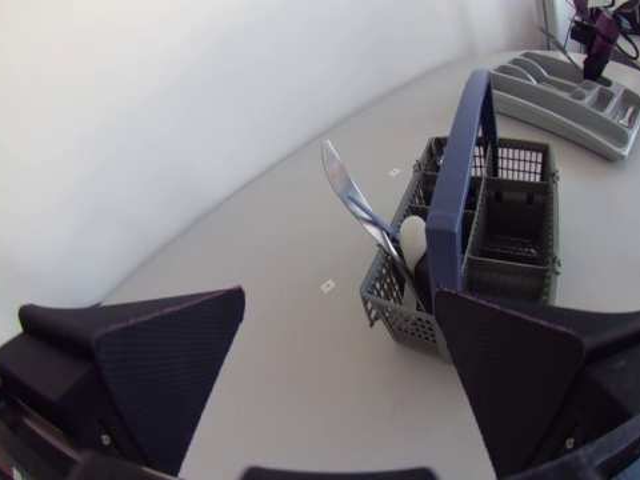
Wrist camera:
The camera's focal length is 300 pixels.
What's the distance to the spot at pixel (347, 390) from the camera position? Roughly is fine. 30 cm
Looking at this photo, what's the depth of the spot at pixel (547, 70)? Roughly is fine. 50 cm
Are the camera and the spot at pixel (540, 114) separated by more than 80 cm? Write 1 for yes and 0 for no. 0
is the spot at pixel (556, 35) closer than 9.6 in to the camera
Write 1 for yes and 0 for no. 0
